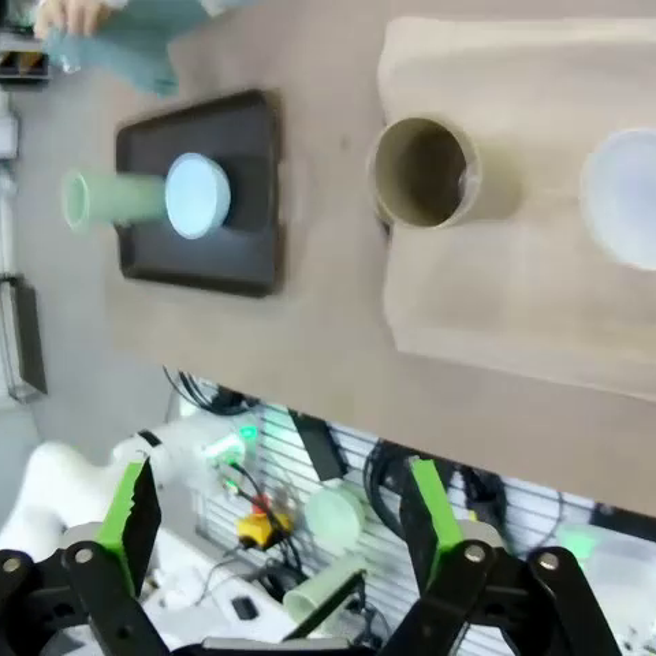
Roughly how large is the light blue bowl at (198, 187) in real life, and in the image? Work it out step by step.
True size ≈ 11.4 cm
Edges: (198, 155), (198, 237)
Size in the image = 237 - 155 = 82 px
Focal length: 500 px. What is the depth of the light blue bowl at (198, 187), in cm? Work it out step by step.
Distance from the camera = focal length × true size / size in the image = 500 × 11.4 / 82 = 69.5 cm
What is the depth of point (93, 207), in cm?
67.3
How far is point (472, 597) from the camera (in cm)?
8.3
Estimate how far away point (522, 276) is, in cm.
43.7
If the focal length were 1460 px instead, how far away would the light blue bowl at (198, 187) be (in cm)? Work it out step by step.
Distance from the camera = focal length × true size / size in the image = 1460 × 11.4 / 82 = 203.0 cm
